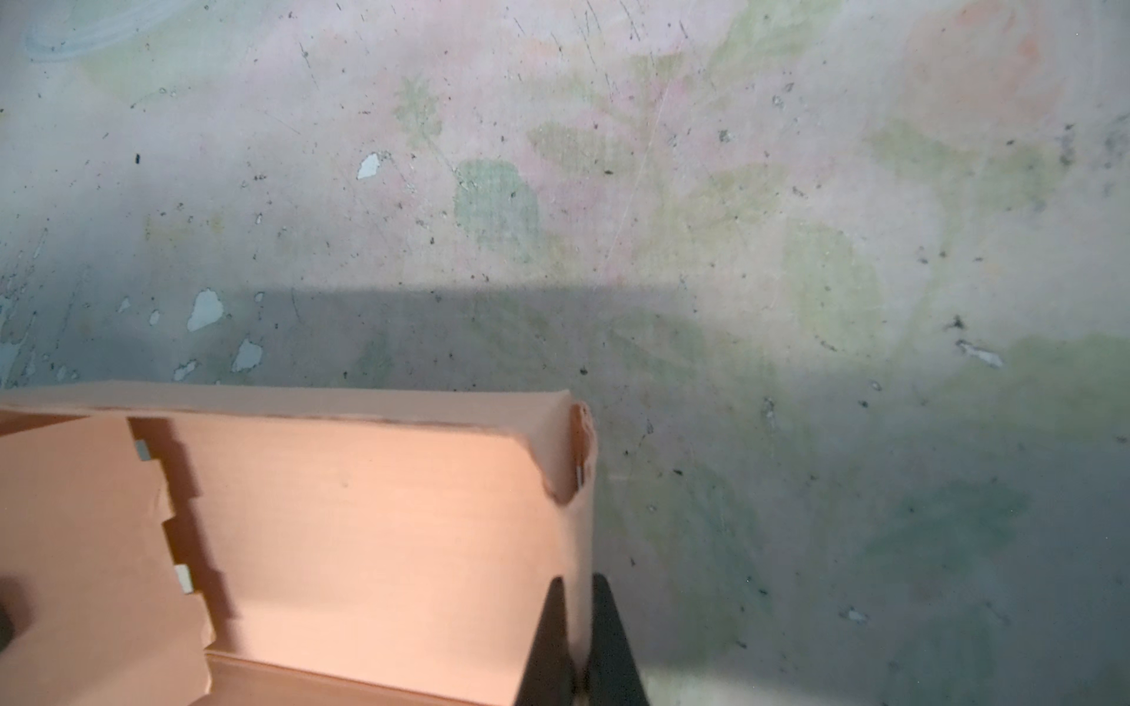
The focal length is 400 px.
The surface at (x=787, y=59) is 0 millimetres above the table.
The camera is 137 millimetres above the table.
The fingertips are 39 millimetres off the table.
